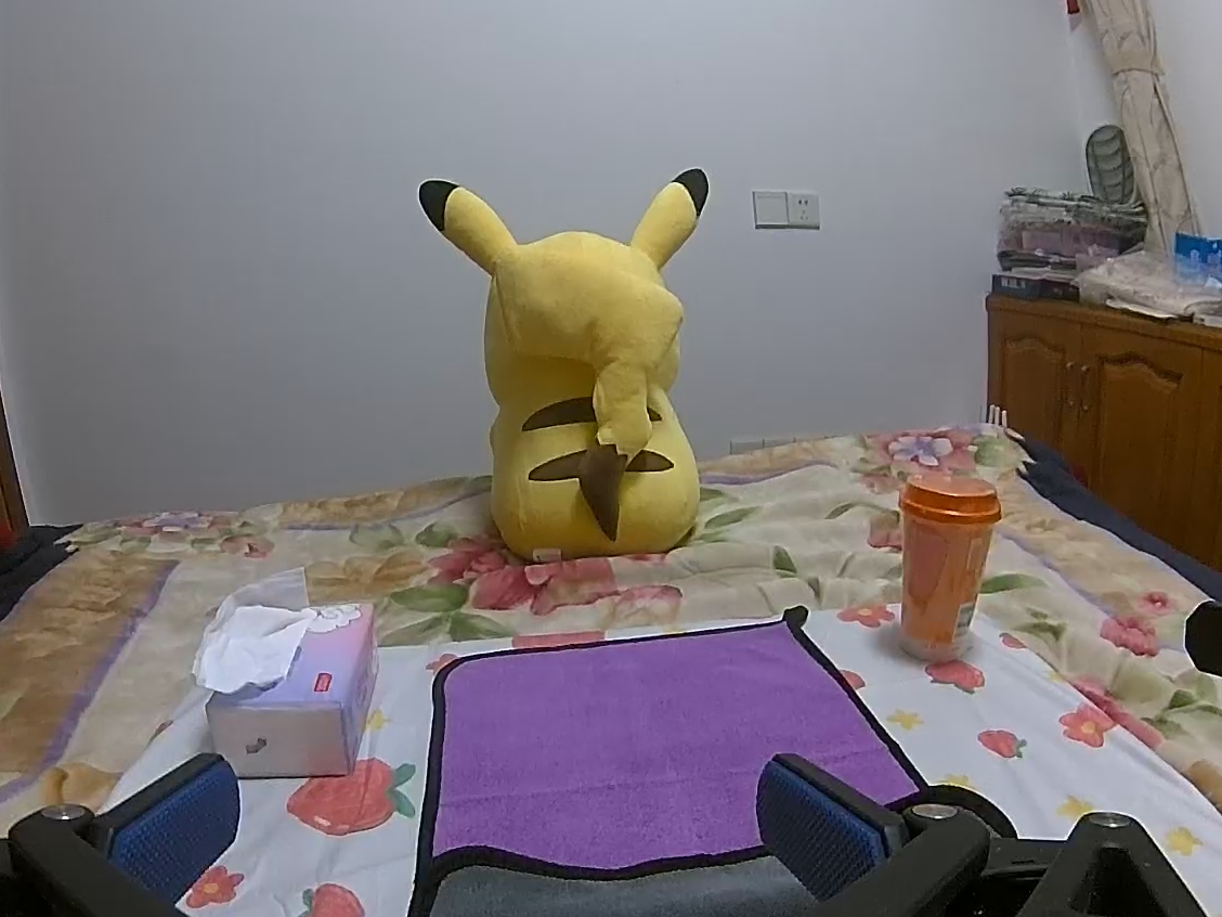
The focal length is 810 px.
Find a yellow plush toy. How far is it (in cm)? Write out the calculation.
Position in the image: (589, 448)
Edge pixels: (565, 232), (580, 555)
Apparent span = sqrt((580 - 565)**2 + (555 - 232)**2) = 323 px
Physical span ~ 35.0 cm
Distance = focal length * physical span / apparent span = 810 * 35.0 / 323 = 87.8 cm
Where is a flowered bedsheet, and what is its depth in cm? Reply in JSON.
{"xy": [65, 693], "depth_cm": 61.2}
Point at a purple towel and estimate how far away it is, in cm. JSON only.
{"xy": [601, 761], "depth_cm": 48.4}
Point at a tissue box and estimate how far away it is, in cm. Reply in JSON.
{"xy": [300, 726], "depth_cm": 47.9}
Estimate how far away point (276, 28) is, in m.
1.466
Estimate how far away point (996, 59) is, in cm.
150.5
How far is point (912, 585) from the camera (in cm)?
56.0
